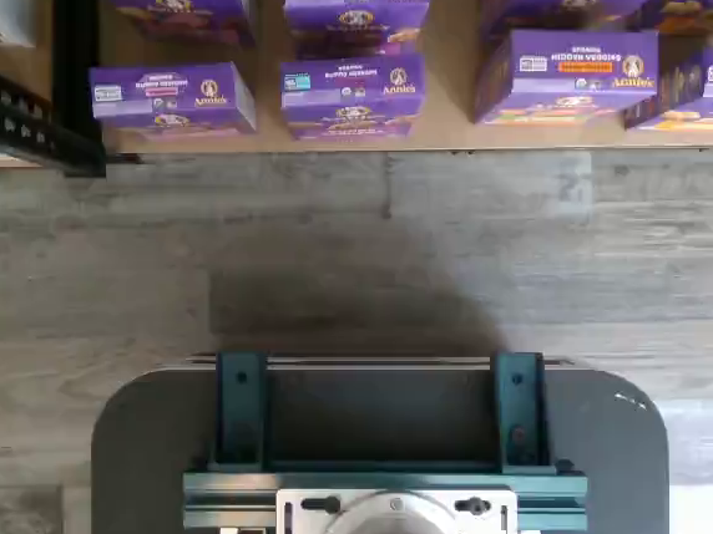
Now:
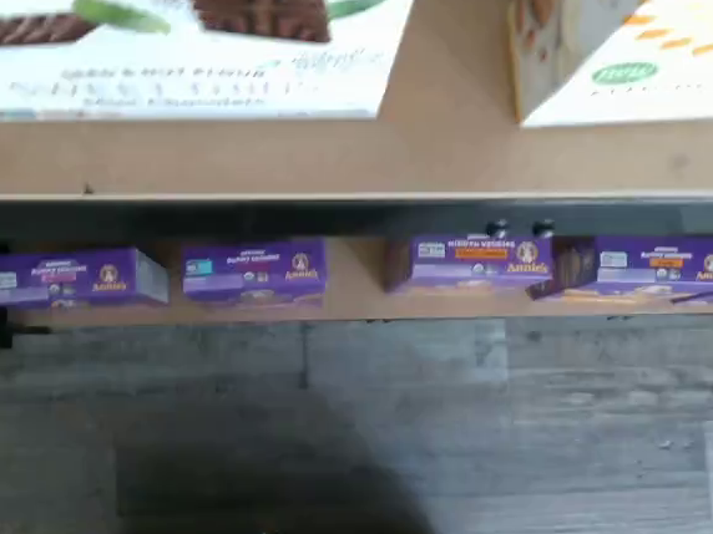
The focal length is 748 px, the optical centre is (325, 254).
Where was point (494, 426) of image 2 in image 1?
[575, 257]
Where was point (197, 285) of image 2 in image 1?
[296, 101]
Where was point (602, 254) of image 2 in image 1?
[710, 68]
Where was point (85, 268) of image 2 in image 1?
[186, 82]
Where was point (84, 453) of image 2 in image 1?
[178, 276]
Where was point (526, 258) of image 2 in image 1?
[632, 72]
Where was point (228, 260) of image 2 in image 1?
[326, 75]
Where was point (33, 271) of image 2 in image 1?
[137, 85]
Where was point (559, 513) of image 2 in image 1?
[635, 340]
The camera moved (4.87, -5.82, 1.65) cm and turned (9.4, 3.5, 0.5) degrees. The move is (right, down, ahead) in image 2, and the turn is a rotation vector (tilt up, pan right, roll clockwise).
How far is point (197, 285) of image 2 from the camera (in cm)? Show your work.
Same point in image 1: (296, 101)
Lens distortion: small
With the camera's turn undone = (296, 101) rotated by (-9.4, -3.5, -0.5) degrees = (250, 226)
Parallax in y = 226 - 285 = -59 px
Pixels from centre = 226 - 254 = -28 px
Depth = (focal length * move down - pixels from centre * move ahead) / parallax = (748 * (-5.82) - (-28) * 1.65) / (-59) = (-4353.36 - (-46.2)) / (-59) = -4307.16 / (-59) = 73.0 cm
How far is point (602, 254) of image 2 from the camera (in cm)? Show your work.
Same point in image 1: (710, 68)
Lens distortion: small
With the camera's turn undone = (710, 68) rotated by (-9.4, -3.5, -0.5) degrees = (644, 195)
Parallax in y = 195 - 254 = -59 px
Pixels from centre = 195 - 254 = -59 px
Depth = (focal length * move down - pixels from centre * move ahead) / parallax = (748 * (-5.82) - (-59) * 1.65) / (-59) = (-4353.36 - (-97.35)) / (-59) = -4256.01 / (-59) = 72.1 cm
